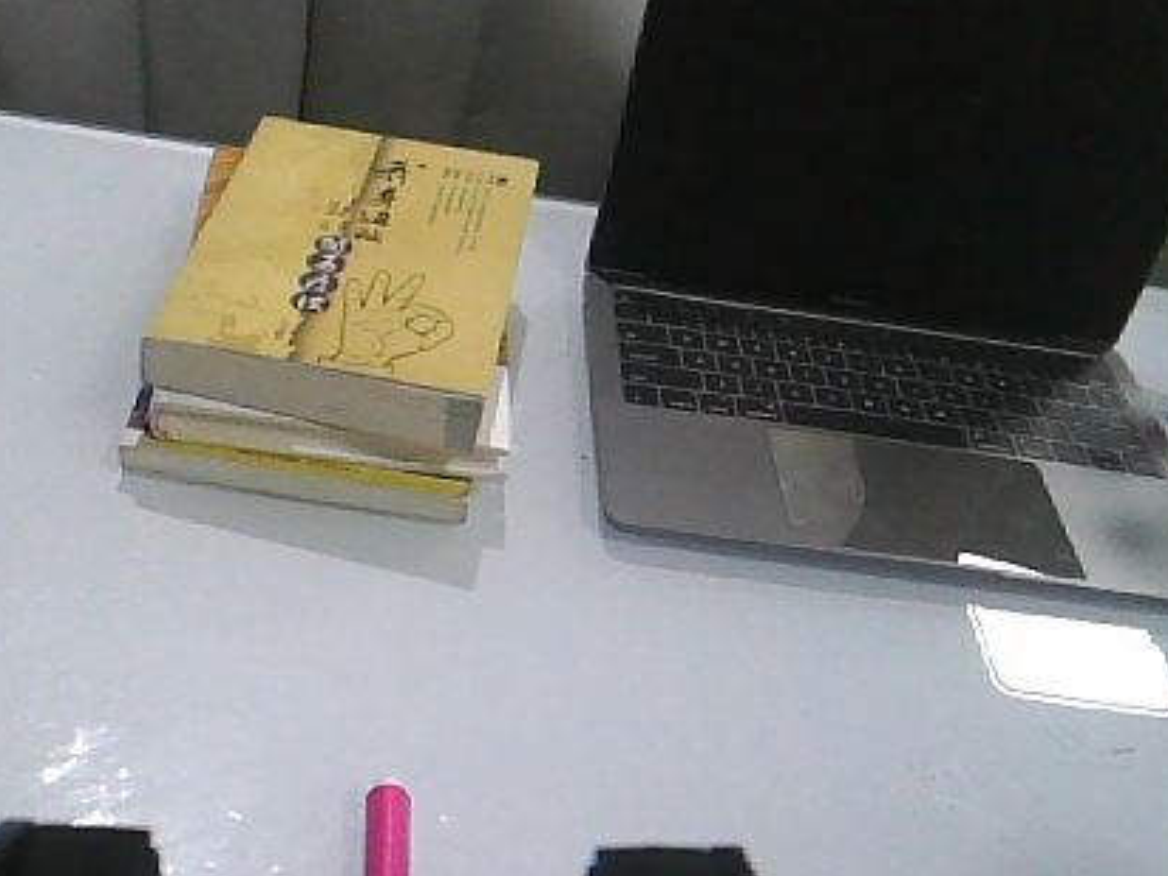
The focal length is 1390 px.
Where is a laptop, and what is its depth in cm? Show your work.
Location: (885, 214)
Opposite edges: (585, 287), (1132, 300)
Apparent span = sqrt((1132 - 585)^2 + (300 - 287)^2) = 547 px
Physical span ≈ 29.8 cm
Distance = focal length * physical span / apparent span = 1390 * 29.8 / 547 = 75.7 cm
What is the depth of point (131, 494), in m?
0.59
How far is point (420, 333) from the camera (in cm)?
59.0
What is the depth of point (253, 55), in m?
1.03
